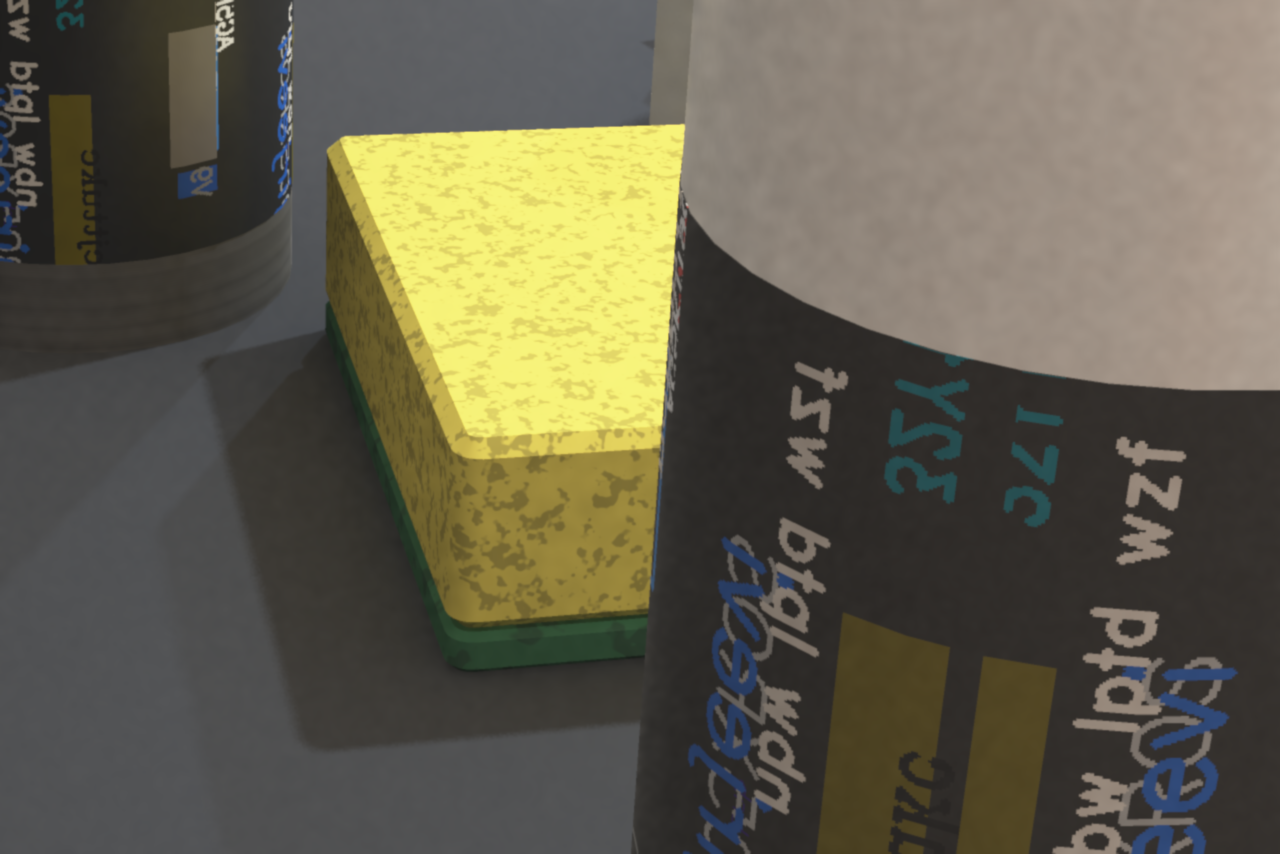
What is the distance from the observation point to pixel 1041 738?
7.01 inches

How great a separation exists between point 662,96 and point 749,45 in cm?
32.7

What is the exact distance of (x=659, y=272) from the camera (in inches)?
15.03

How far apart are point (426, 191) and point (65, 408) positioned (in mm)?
63

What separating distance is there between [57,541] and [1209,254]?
23.9cm

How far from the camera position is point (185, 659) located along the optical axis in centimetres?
34.6

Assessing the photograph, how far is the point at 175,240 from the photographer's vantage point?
0.421 meters

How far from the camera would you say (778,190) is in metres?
0.174

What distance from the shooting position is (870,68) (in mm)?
165

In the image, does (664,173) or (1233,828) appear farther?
(664,173)

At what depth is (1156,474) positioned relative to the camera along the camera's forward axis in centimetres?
16.9

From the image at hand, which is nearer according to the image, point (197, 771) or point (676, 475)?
point (676, 475)

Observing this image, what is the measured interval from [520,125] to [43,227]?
0.133 metres

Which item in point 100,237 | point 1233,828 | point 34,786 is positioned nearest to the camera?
point 1233,828

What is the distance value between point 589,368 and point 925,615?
0.587 ft

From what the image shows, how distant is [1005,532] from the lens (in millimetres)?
172

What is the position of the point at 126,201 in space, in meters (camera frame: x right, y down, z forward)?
(-0.078, -0.034, 0.414)

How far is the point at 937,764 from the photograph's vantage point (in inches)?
7.13

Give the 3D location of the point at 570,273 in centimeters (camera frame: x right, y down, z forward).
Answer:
(-1.0, -2.1, 38.0)

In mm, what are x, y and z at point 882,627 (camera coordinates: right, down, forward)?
(16, 13, 179)

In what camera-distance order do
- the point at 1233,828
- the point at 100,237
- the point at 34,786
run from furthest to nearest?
1. the point at 100,237
2. the point at 34,786
3. the point at 1233,828
